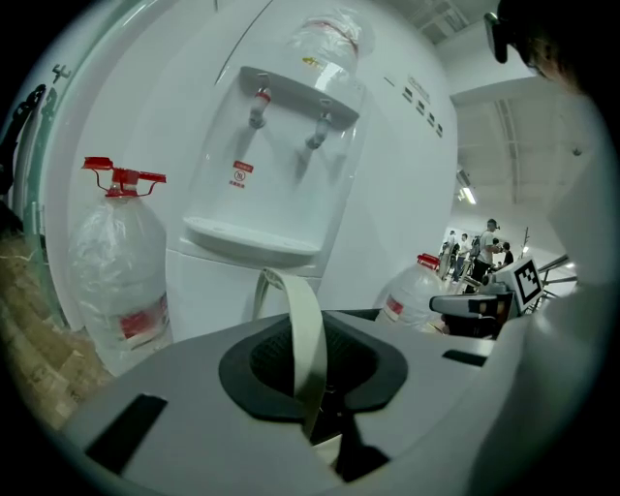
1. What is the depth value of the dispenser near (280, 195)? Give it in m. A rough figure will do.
0.25 m
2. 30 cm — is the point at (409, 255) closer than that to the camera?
No
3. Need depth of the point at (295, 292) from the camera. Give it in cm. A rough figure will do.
10 cm
